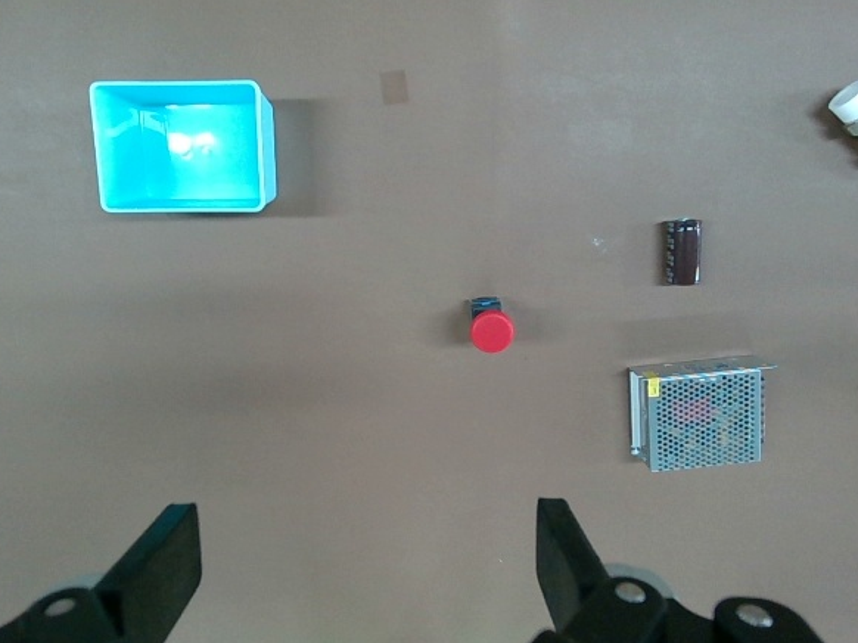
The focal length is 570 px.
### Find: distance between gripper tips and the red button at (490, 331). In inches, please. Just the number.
13.9

